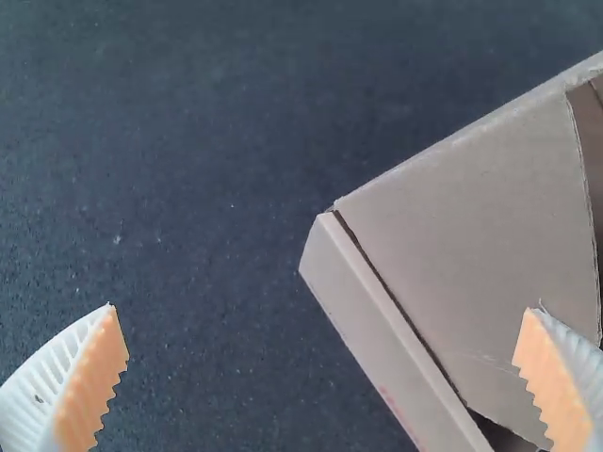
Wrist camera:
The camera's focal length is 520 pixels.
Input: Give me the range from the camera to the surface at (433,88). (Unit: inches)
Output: ~12.6 inches
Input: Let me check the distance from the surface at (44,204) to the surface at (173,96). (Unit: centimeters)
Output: ~10.2 centimeters
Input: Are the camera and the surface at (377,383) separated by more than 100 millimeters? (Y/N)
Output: Y
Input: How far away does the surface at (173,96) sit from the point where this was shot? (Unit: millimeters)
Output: ~291 millimeters
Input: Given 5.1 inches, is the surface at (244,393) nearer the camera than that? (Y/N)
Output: N
